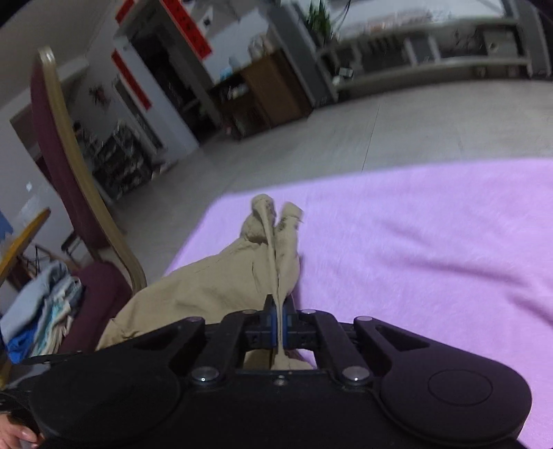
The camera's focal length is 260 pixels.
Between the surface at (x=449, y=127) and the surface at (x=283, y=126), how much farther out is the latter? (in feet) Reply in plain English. Estimated 3.6 feet.
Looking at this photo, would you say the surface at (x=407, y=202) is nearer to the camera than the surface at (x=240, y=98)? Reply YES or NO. YES
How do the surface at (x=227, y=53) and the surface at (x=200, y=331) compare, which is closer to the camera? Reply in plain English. It's the surface at (x=200, y=331).
